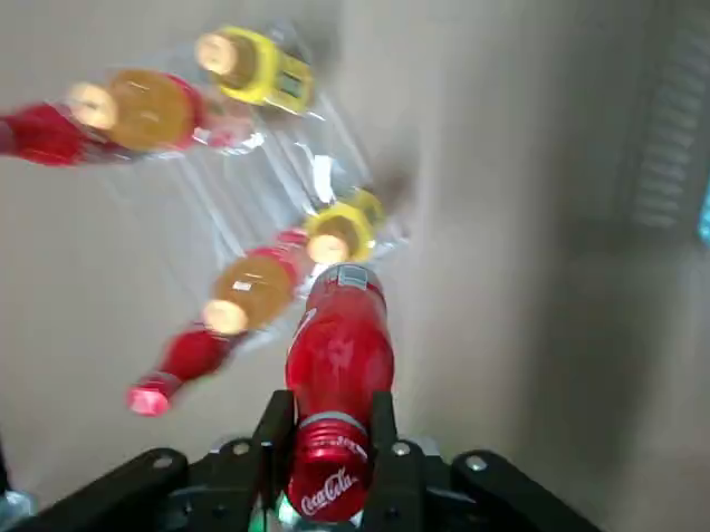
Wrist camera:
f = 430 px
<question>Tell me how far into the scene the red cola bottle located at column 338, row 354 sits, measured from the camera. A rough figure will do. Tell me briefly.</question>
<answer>Depth: 0.18 m.</answer>
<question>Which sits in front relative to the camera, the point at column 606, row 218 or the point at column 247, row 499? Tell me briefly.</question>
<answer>The point at column 247, row 499 is closest.</answer>
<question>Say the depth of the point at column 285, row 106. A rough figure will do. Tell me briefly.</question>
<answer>Approximately 0.49 m.</answer>
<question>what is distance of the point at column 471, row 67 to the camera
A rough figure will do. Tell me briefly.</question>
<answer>0.53 m or so.</answer>
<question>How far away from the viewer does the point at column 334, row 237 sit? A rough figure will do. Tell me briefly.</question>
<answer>0.39 m.</answer>
